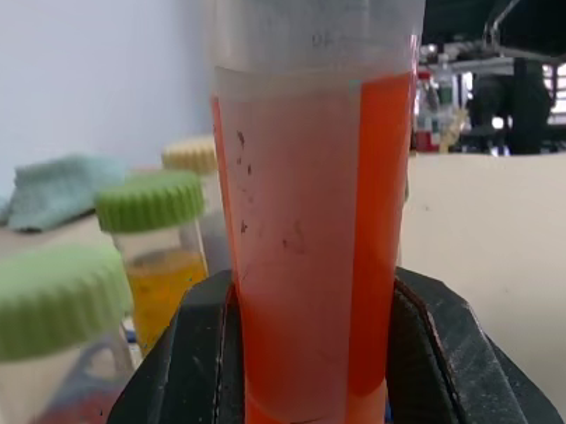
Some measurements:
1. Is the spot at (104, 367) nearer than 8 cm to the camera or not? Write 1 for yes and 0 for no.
0
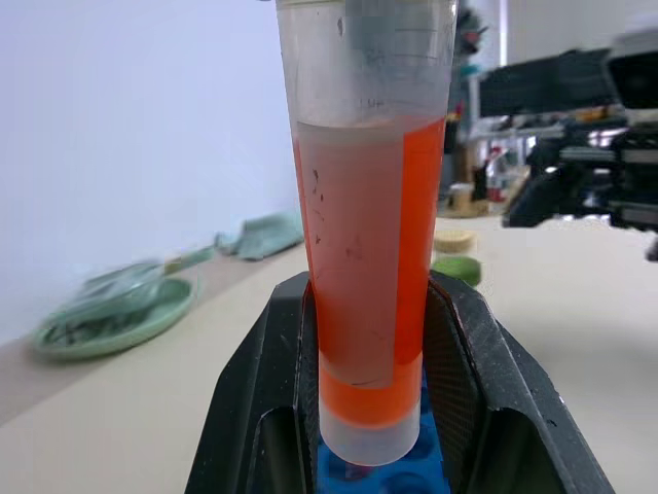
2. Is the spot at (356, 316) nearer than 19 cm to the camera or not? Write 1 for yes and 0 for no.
1
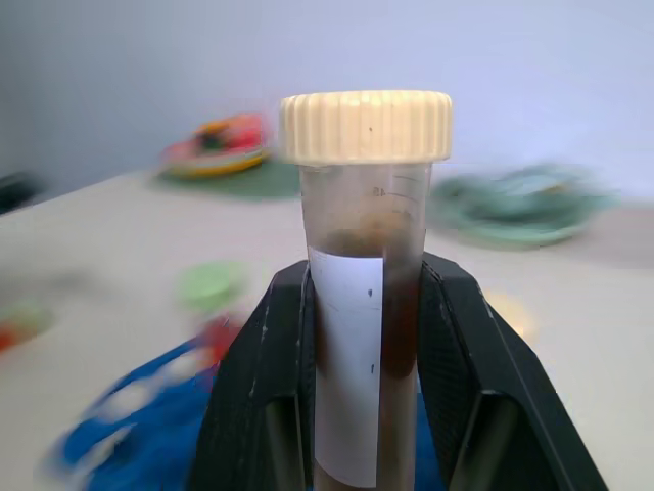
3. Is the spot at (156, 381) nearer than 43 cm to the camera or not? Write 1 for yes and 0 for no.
1
